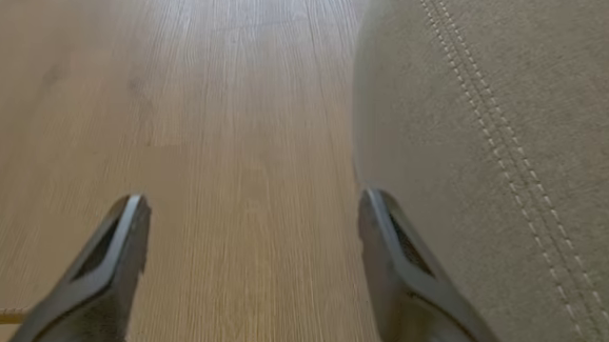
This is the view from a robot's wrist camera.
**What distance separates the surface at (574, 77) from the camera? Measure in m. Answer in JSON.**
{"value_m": 0.230}

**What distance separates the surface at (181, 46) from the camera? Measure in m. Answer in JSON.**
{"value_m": 0.914}

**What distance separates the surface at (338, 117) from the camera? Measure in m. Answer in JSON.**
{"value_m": 0.762}

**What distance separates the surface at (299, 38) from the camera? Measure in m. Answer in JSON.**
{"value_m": 0.900}

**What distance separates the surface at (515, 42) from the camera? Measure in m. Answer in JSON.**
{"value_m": 0.258}

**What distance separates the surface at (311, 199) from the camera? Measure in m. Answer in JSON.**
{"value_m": 0.661}

